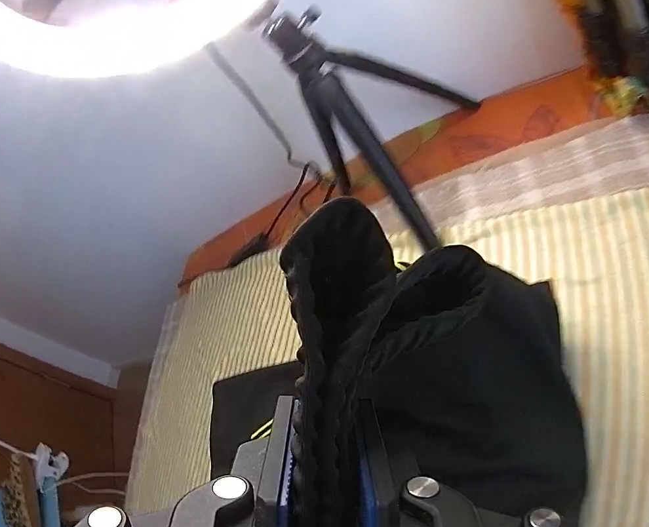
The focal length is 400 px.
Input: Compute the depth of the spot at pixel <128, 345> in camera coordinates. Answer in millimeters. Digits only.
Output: 1191
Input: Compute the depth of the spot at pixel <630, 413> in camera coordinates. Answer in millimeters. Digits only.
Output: 145
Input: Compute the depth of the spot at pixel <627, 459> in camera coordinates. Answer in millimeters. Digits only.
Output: 135
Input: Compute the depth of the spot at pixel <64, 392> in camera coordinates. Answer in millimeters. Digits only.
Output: 1314
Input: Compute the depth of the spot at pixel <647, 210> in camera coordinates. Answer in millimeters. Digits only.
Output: 183
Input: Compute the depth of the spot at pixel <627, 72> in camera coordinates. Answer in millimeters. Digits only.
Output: 201
